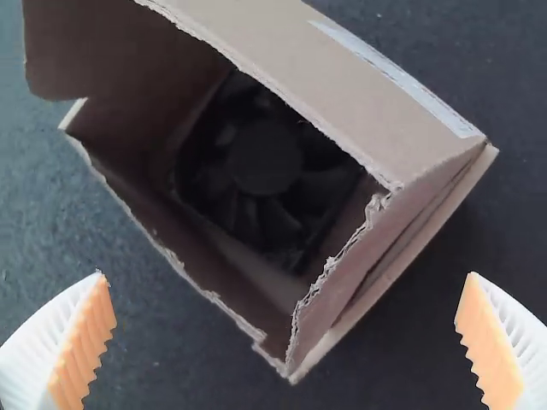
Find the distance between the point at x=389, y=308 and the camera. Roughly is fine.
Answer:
The camera is 26 centimetres from the point at x=389, y=308.
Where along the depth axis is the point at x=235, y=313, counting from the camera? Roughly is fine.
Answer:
Around 19 centimetres.
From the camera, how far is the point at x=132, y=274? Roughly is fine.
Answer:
About 30 centimetres from the camera.
